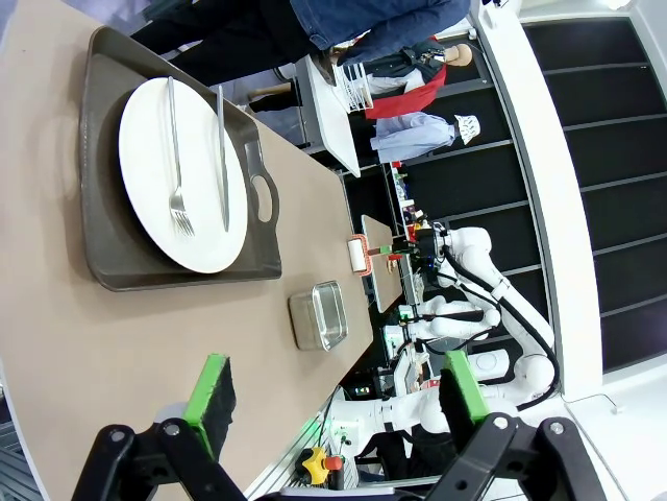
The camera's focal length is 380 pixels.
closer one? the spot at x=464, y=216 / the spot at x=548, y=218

spot at x=548, y=218

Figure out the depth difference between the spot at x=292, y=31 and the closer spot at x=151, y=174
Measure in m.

0.68

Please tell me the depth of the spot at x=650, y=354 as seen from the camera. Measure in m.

3.37

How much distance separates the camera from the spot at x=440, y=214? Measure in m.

4.80

